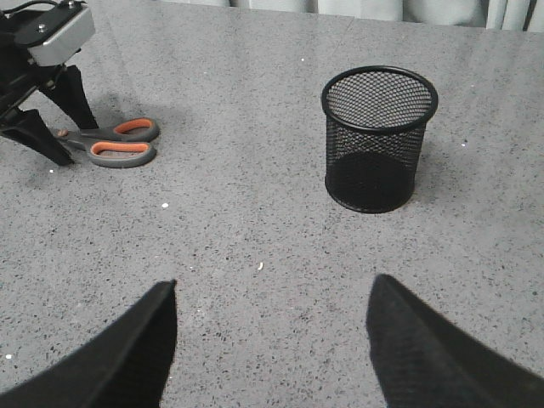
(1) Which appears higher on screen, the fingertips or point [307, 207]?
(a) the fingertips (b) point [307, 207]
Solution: (b) point [307, 207]
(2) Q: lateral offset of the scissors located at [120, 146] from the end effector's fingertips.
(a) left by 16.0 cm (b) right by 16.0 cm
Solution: (a) left by 16.0 cm
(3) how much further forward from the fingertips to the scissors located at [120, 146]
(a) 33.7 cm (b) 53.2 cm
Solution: (a) 33.7 cm
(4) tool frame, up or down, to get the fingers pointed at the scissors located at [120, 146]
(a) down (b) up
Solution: (a) down
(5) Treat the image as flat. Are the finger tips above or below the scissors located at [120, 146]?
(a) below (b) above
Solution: (a) below
